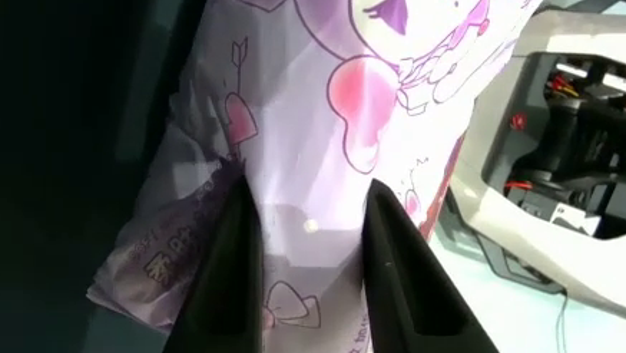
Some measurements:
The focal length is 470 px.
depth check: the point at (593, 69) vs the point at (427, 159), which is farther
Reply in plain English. Between the point at (593, 69) and the point at (427, 159), the object deeper in the scene is the point at (593, 69).
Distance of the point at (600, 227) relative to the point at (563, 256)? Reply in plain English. A string stretched from the point at (563, 256) to the point at (600, 227) would measure 80 mm.
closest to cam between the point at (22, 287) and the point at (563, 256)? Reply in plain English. Of the point at (22, 287) and the point at (563, 256), the one in front from the camera's view is the point at (22, 287).
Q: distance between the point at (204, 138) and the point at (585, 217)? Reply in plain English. The point at (204, 138) and the point at (585, 217) sit about 903 mm from each other.
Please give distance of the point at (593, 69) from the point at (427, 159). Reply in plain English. The straight-line distance between the point at (593, 69) and the point at (427, 159) is 873 mm.
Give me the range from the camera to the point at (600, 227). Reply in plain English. Along the camera's viewing axis, the point at (600, 227) is 877 mm out.
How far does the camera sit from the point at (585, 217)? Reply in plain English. The point at (585, 217) has a depth from the camera of 863 mm.
